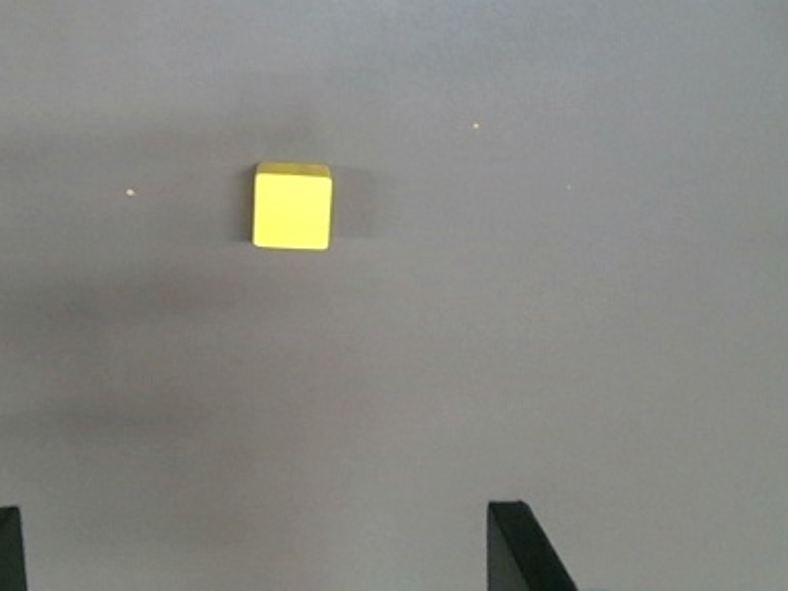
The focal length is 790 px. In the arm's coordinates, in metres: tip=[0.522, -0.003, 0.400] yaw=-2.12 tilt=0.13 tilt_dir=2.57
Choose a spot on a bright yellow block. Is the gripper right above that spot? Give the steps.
Bright yellow block: at (292, 192)
Where the gripper would land: (287, 191)
Offset right in the picture ≈ 0.004 m
Offset up in the picture ≈ 0.000 m
Picture right, in the arm's axes = (cos(yaw), sin(yaw)) = (cos(-2.12), sin(-2.12)) = (-0.522, -0.853)
Picture up, in the arm's axes = (-sin(yaw), cos(yaw)) = (0.853, -0.522)
Move = offset right × picture right + offset up × picture up = 0.004 × (-0.522, -0.853) + 0.000 × (0.853, -0.522) = (-0.002, -0.003) m
New position = tip + move = (0.522, -0.003) + (-0.002, -0.003) = (0.520, -0.006) m
Length of the move = √((-0.002)² + (-0.003)²) = 0.004 m
Lined up (within 0.02 m)? 0.004 < 0.02, so yes
